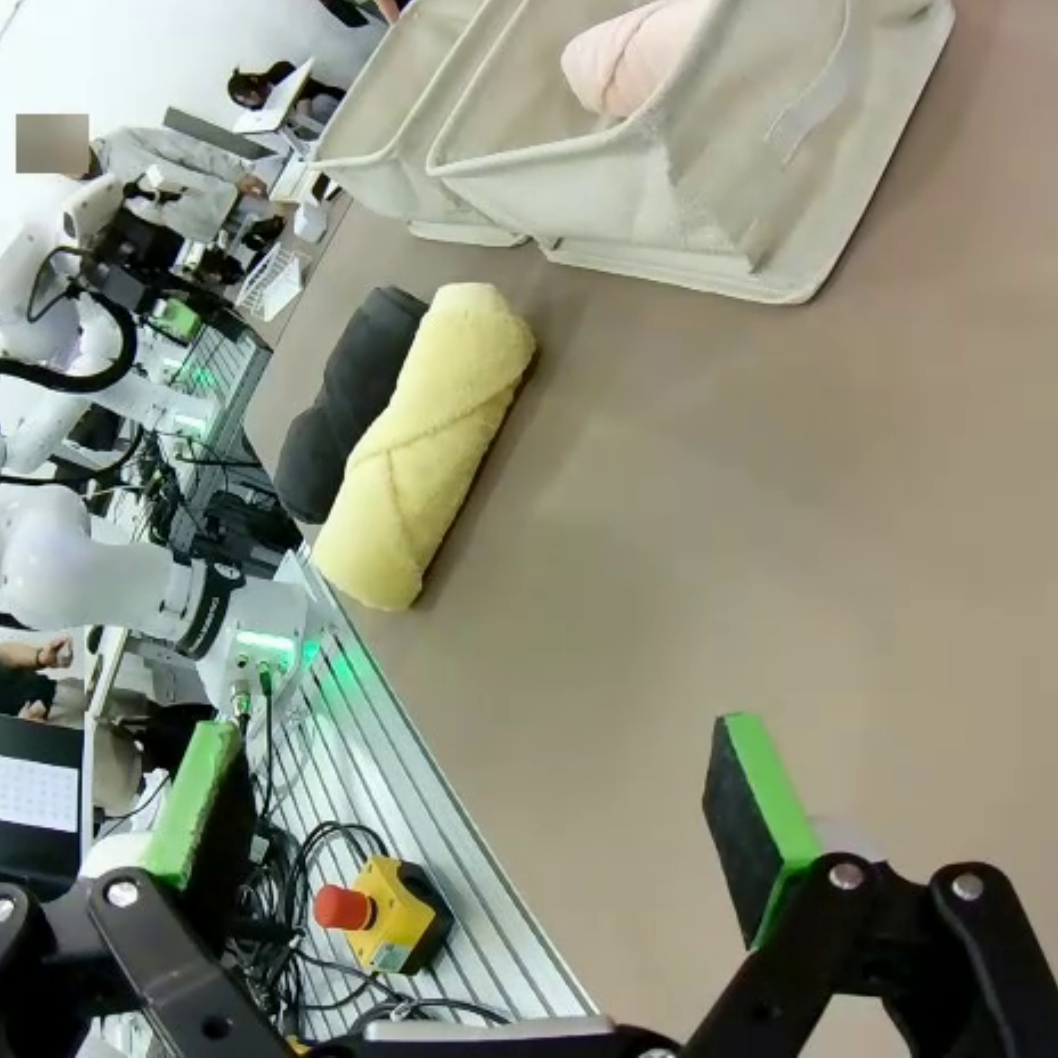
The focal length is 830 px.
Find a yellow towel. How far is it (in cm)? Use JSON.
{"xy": [413, 464], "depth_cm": 53.0}
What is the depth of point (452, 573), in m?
0.545
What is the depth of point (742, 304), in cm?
41.0
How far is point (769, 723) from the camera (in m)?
0.314
